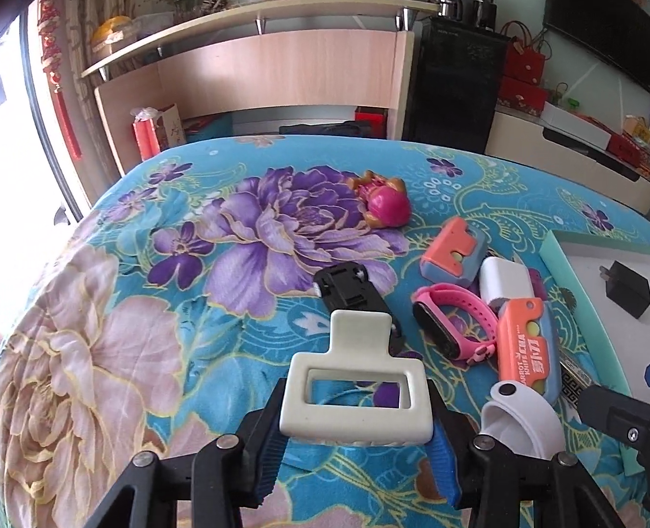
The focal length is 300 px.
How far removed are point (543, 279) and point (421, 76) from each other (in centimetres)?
113.3

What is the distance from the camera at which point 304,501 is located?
0.366 ft

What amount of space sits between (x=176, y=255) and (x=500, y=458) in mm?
265

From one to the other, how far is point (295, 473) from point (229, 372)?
0.241ft

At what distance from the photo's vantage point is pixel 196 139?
1304 millimetres

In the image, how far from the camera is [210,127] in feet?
4.489

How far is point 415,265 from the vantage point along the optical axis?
0.748 feet

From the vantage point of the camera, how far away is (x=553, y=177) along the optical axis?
355 millimetres

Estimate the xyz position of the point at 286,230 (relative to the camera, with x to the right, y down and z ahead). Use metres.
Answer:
(-0.034, -0.030, 0.259)

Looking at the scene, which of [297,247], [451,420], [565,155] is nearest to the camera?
[451,420]

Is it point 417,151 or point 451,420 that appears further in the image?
point 417,151

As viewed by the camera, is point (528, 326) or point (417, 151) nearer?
point (528, 326)

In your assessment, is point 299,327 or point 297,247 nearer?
point 299,327

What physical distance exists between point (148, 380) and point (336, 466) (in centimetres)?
13.3

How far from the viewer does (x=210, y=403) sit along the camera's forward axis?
151 millimetres

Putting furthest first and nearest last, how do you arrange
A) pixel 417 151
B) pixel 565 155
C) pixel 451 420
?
pixel 565 155
pixel 417 151
pixel 451 420

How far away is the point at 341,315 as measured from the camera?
0.109 m

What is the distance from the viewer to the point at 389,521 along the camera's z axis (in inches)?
3.97

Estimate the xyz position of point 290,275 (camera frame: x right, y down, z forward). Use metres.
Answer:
(-0.026, 0.008, 0.223)

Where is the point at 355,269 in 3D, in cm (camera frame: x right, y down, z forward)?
(2.0, 0.4, 19.1)

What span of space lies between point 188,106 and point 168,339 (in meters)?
1.612

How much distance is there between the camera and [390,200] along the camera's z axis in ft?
0.794

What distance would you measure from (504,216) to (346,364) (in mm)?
270
